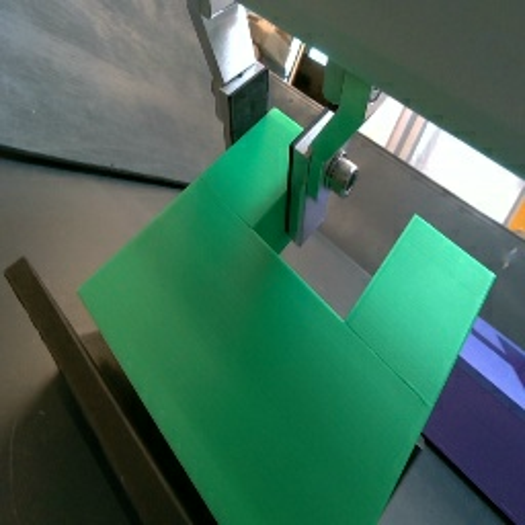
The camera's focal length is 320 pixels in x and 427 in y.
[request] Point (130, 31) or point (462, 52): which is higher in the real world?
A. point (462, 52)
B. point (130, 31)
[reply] A.
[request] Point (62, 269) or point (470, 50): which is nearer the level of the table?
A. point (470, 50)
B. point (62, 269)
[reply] B.
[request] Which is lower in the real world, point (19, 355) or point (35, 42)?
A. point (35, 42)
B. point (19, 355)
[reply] B.
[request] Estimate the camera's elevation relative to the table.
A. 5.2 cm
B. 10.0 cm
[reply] B.
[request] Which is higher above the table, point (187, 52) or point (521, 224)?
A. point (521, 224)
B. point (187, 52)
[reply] A.
